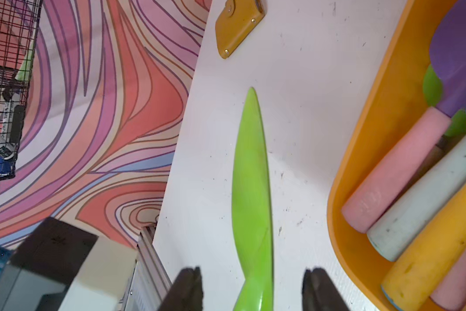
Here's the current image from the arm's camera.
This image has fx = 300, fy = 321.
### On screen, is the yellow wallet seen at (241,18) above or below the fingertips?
Above.

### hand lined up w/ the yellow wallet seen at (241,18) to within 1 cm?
No.

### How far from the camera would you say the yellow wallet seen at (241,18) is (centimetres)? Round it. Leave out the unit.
47

